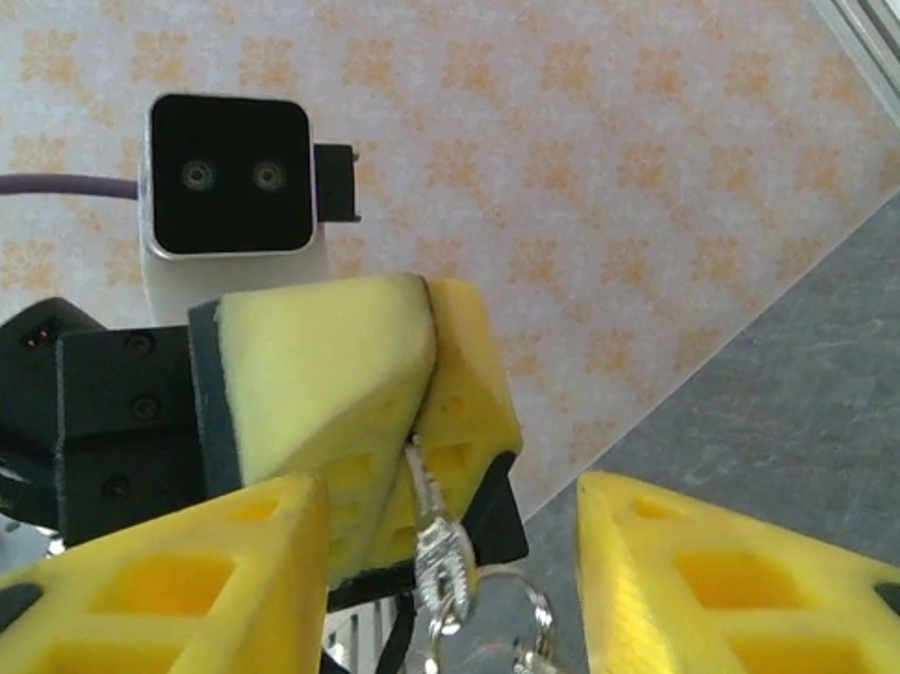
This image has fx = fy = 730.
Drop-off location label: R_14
Check whether the end effector's approach axis comes within 3.5 centimeters of the spot at <427, 507>.
yes
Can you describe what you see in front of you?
Another gripper with yellow fingers is holding a shiny silver metal clasp with rings hanging from it. A device with a black face sits behind it, attached to a purple cable. The background has a pale surface with an orange floral pattern and a plain grey area, and your own yellow fingers are at the bottom.
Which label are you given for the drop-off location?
R_14
Forward gap along the tool axis between gripper tips and the spot at <427, 507>? Use centimeters.
1.7
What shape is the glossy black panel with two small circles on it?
Square with rounded corners
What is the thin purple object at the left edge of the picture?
Cable
